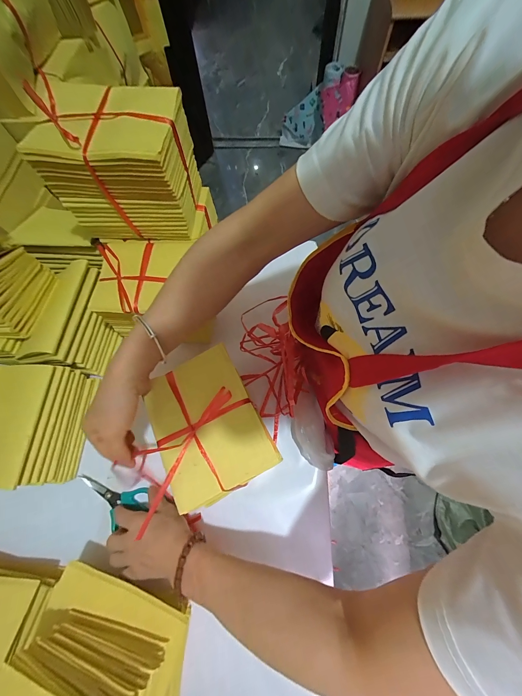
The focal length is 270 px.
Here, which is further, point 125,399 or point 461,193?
point 125,399

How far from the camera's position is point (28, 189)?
1.545ft

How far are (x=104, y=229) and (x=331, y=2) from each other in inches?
83.40

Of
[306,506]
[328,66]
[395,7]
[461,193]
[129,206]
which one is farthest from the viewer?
[328,66]

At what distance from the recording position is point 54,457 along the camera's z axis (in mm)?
396

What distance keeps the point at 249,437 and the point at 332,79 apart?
2252 mm

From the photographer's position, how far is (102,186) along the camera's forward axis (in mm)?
330

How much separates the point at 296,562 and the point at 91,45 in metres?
0.975

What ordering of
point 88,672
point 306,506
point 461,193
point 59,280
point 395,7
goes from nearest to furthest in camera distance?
point 461,193 < point 88,672 < point 306,506 < point 59,280 < point 395,7

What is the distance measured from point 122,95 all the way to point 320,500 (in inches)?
23.22

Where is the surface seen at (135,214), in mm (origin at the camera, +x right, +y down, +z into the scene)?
(-173, -184, 372)

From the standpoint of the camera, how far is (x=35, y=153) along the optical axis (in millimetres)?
295

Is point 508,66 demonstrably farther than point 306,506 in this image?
No

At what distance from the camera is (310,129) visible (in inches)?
77.39

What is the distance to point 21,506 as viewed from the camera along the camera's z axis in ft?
1.673

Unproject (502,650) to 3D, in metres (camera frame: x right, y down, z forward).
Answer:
(0.121, 0.151, 0.134)

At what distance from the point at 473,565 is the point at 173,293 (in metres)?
0.302

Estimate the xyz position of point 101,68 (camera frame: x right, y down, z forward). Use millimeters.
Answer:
(-325, -569, 548)

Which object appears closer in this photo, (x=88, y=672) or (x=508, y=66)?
(x=508, y=66)

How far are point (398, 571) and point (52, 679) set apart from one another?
4.176 ft

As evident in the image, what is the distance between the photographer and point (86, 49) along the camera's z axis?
51.0 centimetres

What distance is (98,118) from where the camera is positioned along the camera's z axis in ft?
1.001

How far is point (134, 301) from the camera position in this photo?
0.390 m
